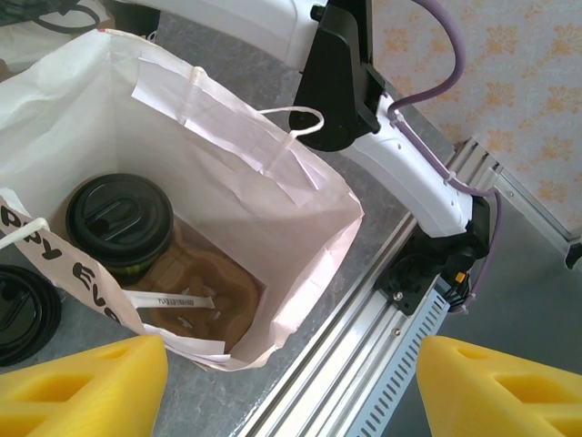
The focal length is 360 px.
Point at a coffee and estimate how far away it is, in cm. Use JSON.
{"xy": [118, 218], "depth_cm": 30.9}
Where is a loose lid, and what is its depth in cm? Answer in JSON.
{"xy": [18, 314], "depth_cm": 32.9}
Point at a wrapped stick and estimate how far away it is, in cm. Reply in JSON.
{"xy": [168, 299], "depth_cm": 28.0}
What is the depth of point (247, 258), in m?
0.396
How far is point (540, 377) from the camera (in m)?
0.069
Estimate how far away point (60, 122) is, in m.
0.239
